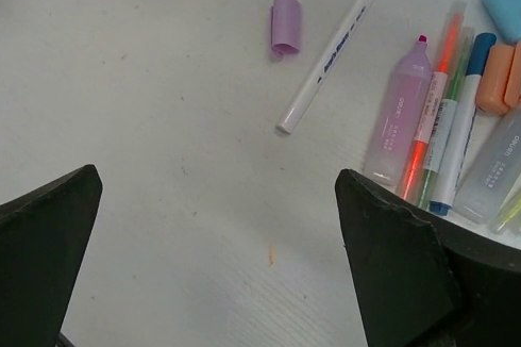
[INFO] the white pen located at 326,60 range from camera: 11.6 inches
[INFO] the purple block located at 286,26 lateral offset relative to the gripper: right: 1.7 inches
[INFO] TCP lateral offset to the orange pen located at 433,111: right: 5.3 inches
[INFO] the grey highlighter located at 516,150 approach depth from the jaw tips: 2.7 inches
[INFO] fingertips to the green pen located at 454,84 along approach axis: 4.5 inches
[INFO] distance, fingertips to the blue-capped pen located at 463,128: 7.4 inches
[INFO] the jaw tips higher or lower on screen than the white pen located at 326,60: lower
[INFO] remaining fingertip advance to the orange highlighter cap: 4.2 inches
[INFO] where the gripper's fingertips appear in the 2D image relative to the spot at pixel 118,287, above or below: above
